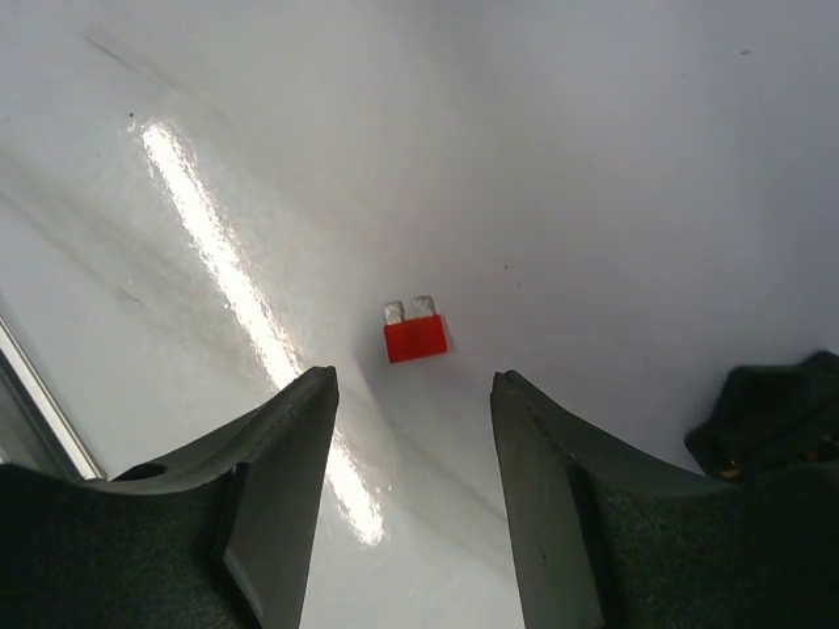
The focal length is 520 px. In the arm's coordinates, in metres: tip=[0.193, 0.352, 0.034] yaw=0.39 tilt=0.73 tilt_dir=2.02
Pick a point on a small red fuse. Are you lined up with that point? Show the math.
Small red fuse: at (417, 337)
Spot straight below the gripper: (409, 364)
Gap right in the picture ≈ 0.003 m
Gap up in the picture ≈ 0.010 m
Picture right, in the arm's axes = (cos(yaw), sin(yaw)) = (cos(0.39), sin(0.39)) = (0.925, 0.380)
Picture up, in the arm's axes = (-sin(yaw), cos(yaw)) = (-0.380, 0.925)
Move = gap right · picture right + gap up · picture up = 0.003 · (0.925, 0.380) + 0.010 · (-0.380, 0.925) = (-0.001, 0.010) m
Target = tip + move = (0.193, 0.352) + (-0.001, 0.010) = (0.192, 0.362) m
Distance to move = √((-0.001)² + 0.010²) = 0.010 m
Lined up (within 0.02 m)? 0.010 < 0.02, so yes
